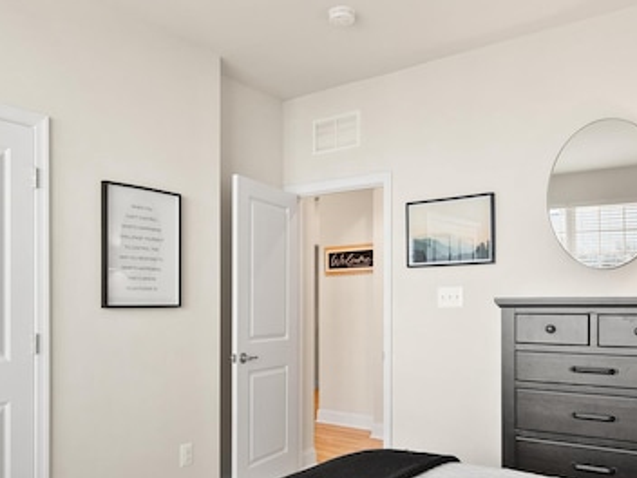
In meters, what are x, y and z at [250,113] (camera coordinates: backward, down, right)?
(-4.25, -0.83, -0.45)

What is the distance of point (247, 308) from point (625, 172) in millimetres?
2162

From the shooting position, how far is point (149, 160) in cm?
334

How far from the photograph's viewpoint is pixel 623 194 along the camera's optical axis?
10.3 ft

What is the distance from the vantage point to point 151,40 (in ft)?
11.0

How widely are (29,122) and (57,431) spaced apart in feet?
4.52

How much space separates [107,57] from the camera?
3.15 m

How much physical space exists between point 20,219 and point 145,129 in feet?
2.85

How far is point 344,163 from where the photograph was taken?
4.18 meters

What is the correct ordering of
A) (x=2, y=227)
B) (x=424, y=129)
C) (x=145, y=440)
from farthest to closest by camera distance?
1. (x=424, y=129)
2. (x=145, y=440)
3. (x=2, y=227)

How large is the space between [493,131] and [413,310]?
3.69ft

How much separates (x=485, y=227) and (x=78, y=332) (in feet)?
7.23

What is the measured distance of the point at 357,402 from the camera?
6.23 meters

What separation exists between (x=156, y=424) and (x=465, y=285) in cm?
187

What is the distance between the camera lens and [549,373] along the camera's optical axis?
2.79 meters

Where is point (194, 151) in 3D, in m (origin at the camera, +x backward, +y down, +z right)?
(-3.60, -0.49, -0.70)

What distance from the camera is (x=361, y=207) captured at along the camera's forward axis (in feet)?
21.0

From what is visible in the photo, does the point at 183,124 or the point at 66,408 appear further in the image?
the point at 183,124

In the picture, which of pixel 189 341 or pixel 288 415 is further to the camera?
pixel 288 415

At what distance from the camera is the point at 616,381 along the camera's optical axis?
2634 mm

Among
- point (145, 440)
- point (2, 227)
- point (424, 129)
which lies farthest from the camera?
point (424, 129)

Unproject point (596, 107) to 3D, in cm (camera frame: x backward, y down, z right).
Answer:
(-328, -66, 141)
